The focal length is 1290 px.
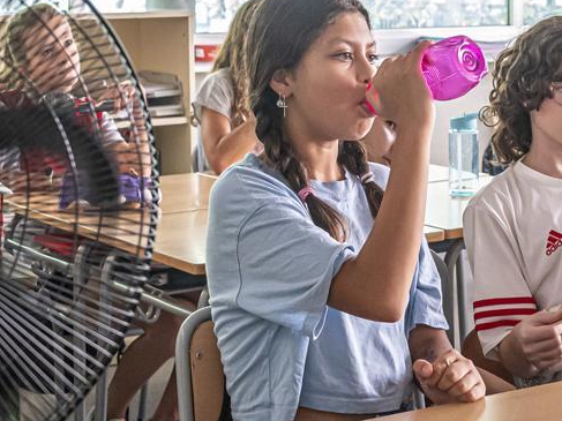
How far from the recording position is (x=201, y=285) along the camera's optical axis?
9.51 feet

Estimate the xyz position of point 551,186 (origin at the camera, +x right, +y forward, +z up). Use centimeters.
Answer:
(44, 211, 4)

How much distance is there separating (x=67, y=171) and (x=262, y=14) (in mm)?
899

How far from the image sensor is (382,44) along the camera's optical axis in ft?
20.4

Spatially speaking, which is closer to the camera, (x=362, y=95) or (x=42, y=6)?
(x=42, y=6)

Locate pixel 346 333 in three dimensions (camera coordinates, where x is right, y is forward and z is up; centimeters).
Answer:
(9, 169, -16)

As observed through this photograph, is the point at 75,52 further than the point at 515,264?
No

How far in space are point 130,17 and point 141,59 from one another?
227mm

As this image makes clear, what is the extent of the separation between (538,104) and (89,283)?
135 cm

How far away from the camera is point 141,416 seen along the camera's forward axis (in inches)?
136

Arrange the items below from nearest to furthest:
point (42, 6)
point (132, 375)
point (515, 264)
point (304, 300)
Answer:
point (42, 6) < point (304, 300) < point (515, 264) < point (132, 375)

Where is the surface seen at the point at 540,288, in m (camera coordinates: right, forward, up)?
(0.42, 2.06, -0.13)

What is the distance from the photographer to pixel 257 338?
1.62 meters

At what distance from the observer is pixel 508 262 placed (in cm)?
203

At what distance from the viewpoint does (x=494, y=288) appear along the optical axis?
6.60 ft

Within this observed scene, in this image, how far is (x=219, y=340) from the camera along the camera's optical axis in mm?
1633

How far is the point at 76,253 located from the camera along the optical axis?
953 millimetres

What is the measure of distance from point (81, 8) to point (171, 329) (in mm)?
2258

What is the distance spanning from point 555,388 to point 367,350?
265 millimetres

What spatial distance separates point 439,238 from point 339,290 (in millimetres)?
1106

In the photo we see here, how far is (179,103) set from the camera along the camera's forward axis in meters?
4.45

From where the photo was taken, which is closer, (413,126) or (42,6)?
(42,6)

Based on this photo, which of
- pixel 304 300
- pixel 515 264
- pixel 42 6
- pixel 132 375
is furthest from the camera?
pixel 132 375
